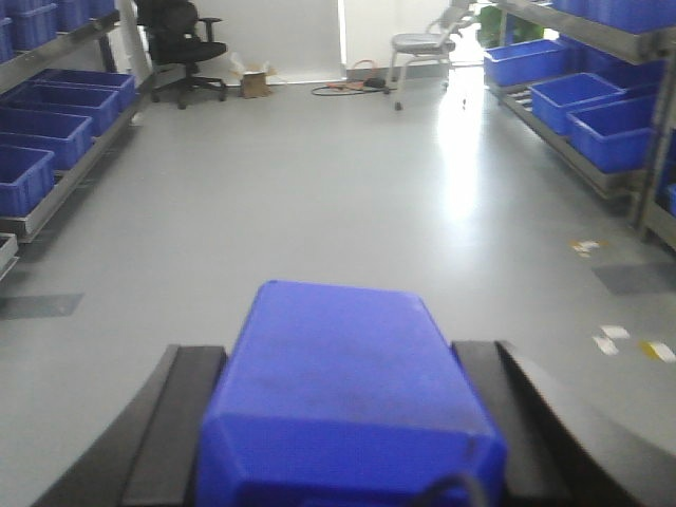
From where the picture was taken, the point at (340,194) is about 2.63 metres away.
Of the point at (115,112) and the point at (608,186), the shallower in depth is the point at (608,186).
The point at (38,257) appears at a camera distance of 2.23 metres.
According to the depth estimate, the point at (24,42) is 2.20 metres from the camera.
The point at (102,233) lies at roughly 2.38 metres from the camera.
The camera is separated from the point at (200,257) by 2.17 metres.
